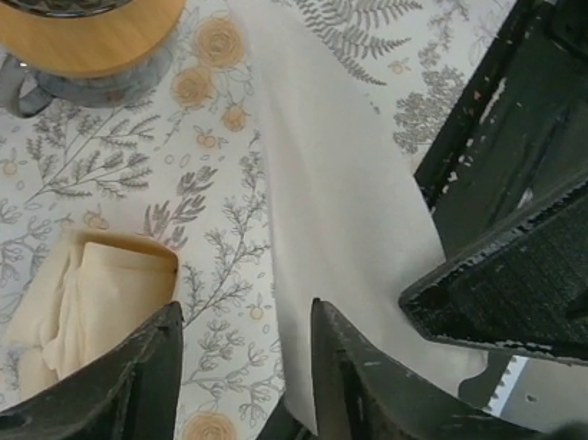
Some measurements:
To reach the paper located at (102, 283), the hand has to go left.
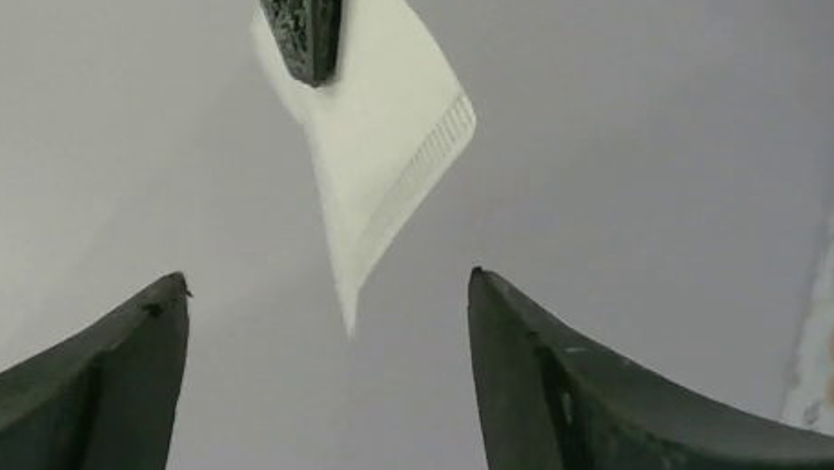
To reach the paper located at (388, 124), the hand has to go right.
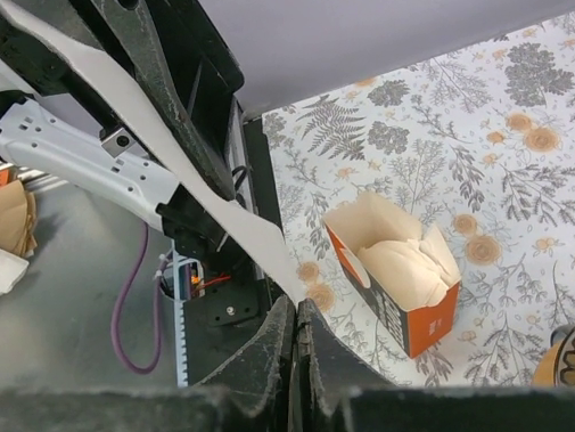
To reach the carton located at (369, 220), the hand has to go right.
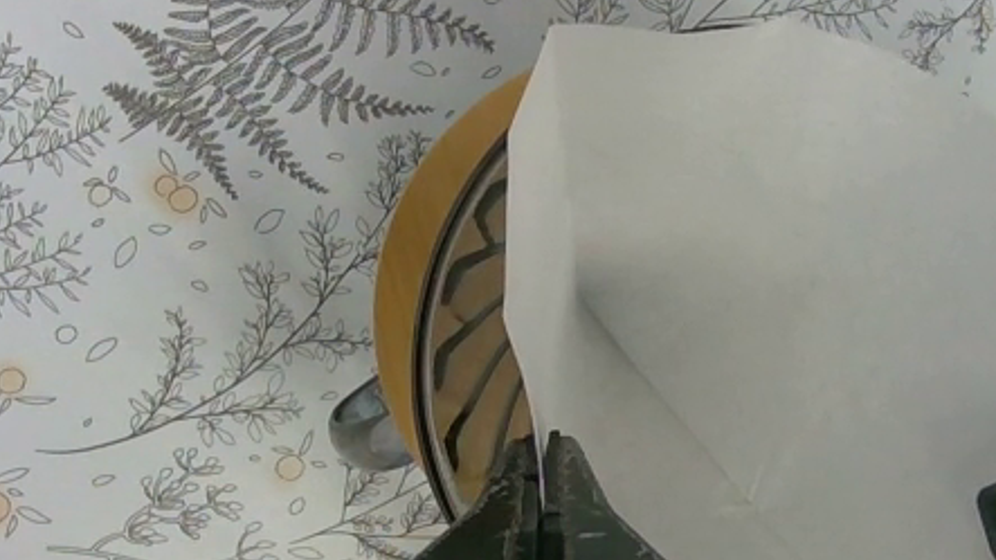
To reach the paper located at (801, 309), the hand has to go right.
